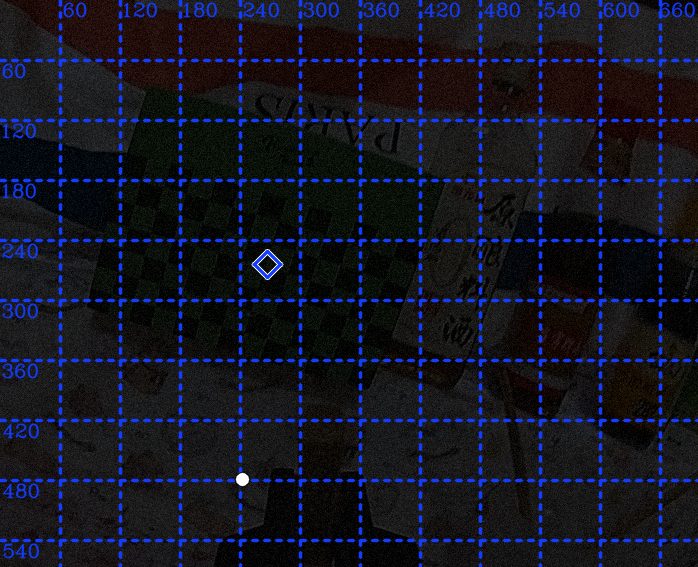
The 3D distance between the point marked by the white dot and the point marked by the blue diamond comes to 14.6 cm.
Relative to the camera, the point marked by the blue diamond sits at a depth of 30.2 cm.
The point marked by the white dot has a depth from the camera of 34.3 cm.
